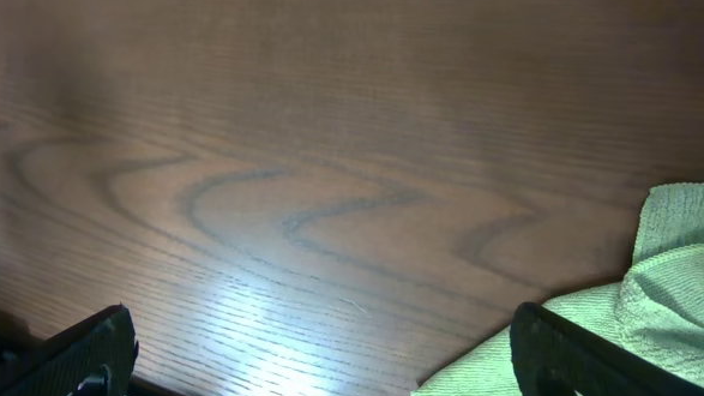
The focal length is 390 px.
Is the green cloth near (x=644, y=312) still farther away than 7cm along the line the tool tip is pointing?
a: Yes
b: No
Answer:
a: Yes
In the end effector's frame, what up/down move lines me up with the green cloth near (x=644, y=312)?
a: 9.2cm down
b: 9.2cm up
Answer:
a: 9.2cm down
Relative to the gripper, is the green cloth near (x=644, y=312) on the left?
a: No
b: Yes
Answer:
a: No
